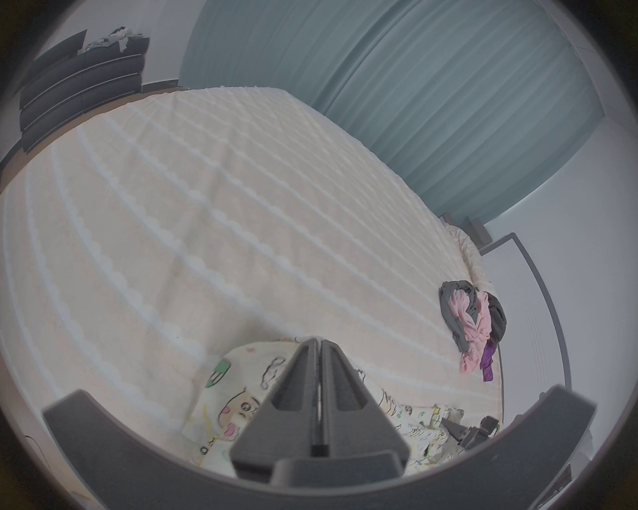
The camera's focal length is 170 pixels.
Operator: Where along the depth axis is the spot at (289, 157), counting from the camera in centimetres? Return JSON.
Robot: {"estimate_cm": 39.9}
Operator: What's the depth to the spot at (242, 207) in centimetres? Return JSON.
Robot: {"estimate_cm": 25.2}
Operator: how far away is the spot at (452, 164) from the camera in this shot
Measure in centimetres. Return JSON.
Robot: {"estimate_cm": 101.7}
